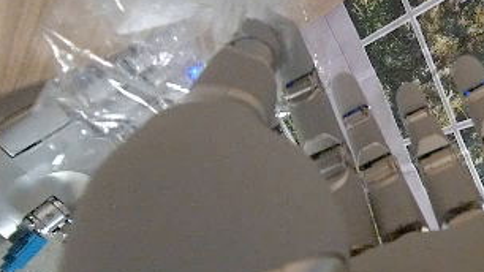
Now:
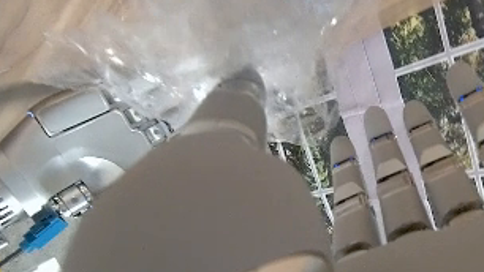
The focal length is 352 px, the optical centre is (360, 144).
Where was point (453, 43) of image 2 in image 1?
[413, 3]
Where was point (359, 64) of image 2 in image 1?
[325, 40]
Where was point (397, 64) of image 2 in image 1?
[363, 33]
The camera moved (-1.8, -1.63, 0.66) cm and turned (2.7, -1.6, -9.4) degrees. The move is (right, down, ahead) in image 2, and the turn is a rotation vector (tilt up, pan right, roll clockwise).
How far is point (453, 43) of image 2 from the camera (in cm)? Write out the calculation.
Match in image 1: (413, 3)
Lens distortion: small, but non-square pixels can throw off triangulation
Depth ≈ 59.2 cm
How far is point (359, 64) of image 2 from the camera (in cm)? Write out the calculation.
Match in image 1: (325, 40)
Lens distortion: small, but non-square pixels can throw off triangulation
Depth ≈ 71.3 cm
